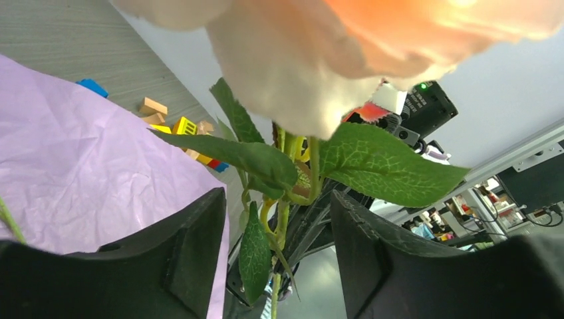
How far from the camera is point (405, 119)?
0.876 ft

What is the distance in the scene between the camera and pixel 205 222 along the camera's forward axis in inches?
4.35

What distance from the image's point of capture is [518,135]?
0.65 meters

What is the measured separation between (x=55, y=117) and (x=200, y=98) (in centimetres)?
39.4

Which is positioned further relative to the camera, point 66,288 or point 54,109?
point 54,109

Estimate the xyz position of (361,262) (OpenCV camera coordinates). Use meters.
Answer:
(0.026, 0.033, 0.093)

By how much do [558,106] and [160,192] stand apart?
83.4cm

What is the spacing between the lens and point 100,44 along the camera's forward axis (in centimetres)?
61.6

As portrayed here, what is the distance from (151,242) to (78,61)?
618 mm

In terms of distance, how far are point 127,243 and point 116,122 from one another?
1.592 feet

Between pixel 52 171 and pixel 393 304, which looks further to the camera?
pixel 52 171

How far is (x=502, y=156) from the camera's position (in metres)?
0.66

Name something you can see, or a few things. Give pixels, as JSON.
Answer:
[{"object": "big pale peach bloom", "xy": [319, 60]}]

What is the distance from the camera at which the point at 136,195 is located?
1.490ft

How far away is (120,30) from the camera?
2.303 feet

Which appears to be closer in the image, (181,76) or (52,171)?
(52,171)

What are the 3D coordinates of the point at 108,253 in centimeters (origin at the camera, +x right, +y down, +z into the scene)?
(-4.1, 2.2, 6.7)

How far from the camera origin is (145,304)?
0.06 m
